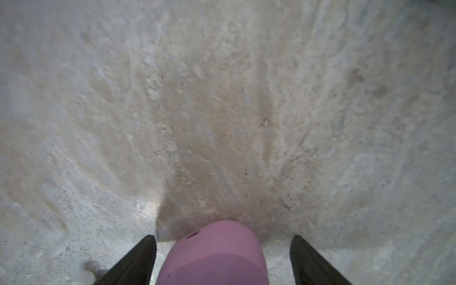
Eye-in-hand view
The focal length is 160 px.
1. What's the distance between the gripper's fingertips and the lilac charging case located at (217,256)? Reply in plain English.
Straight-line range from the fingertips to the lilac charging case located at (217,256): 1.2 in.
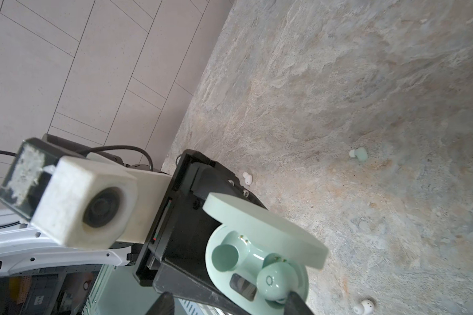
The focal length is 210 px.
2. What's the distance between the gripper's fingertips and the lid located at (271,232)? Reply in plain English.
Straight-line range from the fingertips to the lid located at (271,232): 1.7 in.
